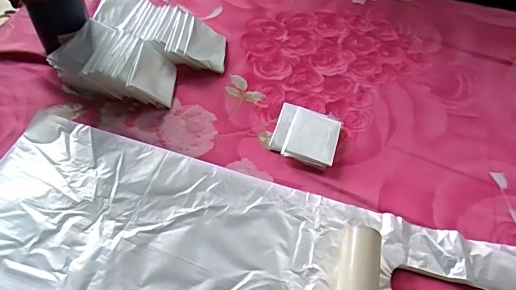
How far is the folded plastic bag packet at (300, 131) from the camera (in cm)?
52.0
